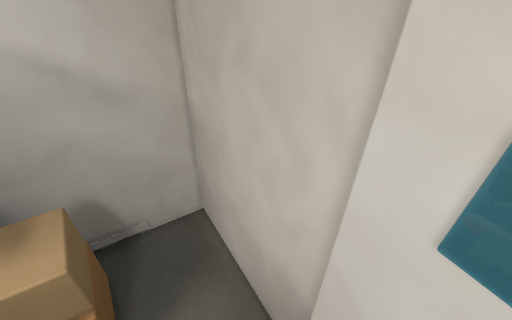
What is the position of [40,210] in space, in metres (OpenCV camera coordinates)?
(-1.404, 0.329, 1.749)

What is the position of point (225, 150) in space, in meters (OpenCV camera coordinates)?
(-0.176, -0.055, 1.551)

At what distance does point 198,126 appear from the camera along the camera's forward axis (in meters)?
1.870

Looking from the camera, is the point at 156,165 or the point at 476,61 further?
the point at 156,165

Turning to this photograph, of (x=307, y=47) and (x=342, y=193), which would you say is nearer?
(x=307, y=47)

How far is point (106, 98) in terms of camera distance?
5.272ft

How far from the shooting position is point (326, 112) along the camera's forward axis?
753 mm

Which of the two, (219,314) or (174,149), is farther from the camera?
(174,149)

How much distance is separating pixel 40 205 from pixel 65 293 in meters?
0.788

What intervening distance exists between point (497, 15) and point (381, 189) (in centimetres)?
32.1

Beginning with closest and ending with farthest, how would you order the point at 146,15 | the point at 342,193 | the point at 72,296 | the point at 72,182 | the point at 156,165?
the point at 342,193
the point at 72,296
the point at 146,15
the point at 72,182
the point at 156,165

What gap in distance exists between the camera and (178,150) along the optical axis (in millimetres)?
2067

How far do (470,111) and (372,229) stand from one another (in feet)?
1.040

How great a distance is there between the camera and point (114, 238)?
2.157m

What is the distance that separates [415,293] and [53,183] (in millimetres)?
1985

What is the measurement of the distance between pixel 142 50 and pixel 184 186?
1.125m

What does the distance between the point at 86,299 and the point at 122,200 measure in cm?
82.9

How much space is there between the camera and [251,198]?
1433 millimetres

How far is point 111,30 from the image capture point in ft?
4.739

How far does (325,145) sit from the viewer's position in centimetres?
79.9

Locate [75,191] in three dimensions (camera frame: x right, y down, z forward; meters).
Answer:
(-1.214, 0.212, 1.806)

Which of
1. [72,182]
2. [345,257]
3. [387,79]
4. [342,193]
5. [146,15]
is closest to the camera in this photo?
[387,79]

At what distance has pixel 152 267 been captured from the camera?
2.056m
